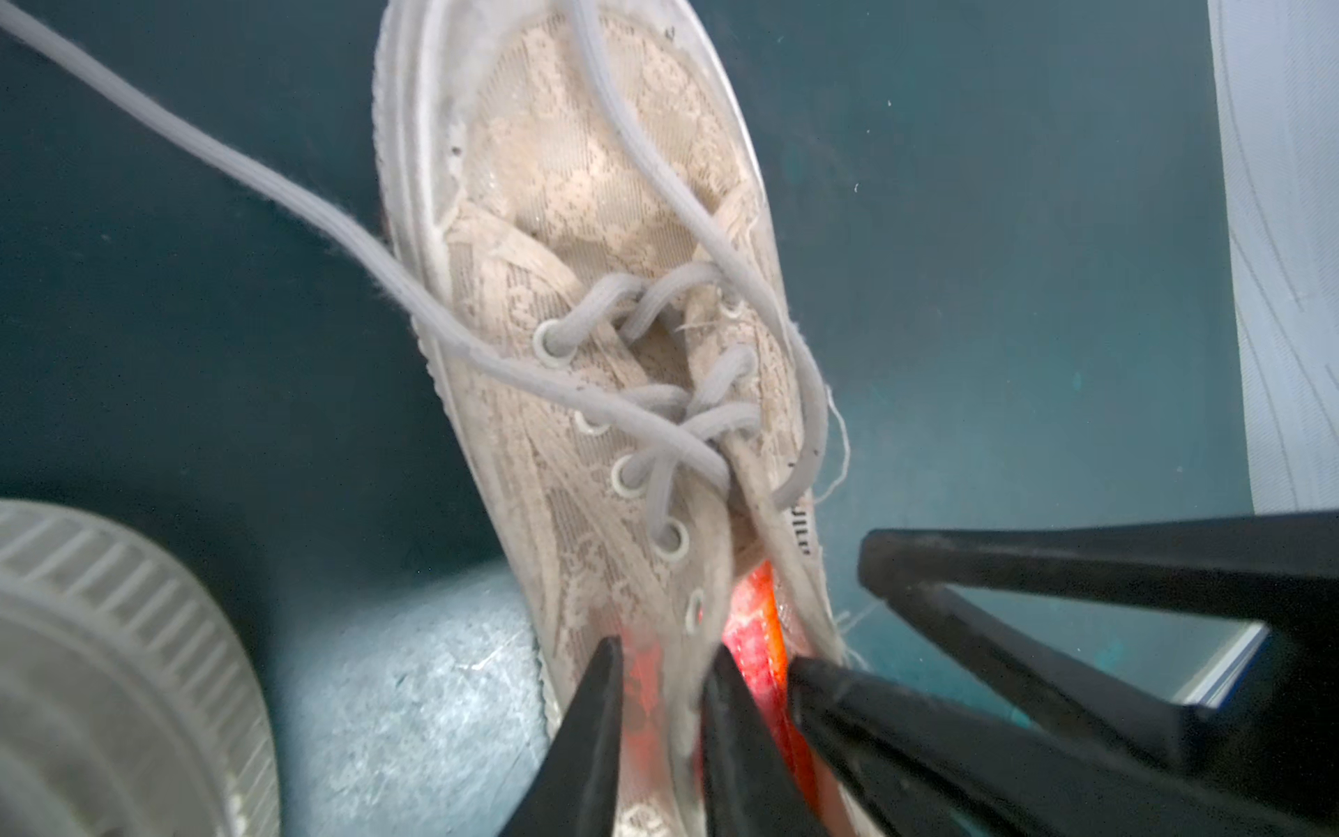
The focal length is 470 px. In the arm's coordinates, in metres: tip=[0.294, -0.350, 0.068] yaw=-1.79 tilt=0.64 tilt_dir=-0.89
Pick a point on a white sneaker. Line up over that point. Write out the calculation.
White sneaker: pixel (537, 231)
Spot straight below the gripper: (665, 674)
Error right in the image ≈ -0.022 m
Error up in the image ≈ 0.087 m
Image right, in the arm's axes = (cos(yaw), sin(yaw)) = (cos(-1.79), sin(-1.79)) = (-0.217, -0.976)
Image up, in the arm's axes = (-sin(yaw), cos(yaw)) = (0.976, -0.217)
Move = error right × image right + error up × image up = -0.022 × (-0.217, -0.976) + 0.087 × (0.976, -0.217) = (0.090, 0.003) m
New position = tip + move = (0.294, -0.350) + (0.090, 0.003) = (0.384, -0.347) m
Length of the move = √(0.090² + 0.003²) = 0.090 m
Lined up before the move (within 0.02 m)? 0.090 ≥ 0.02, so no
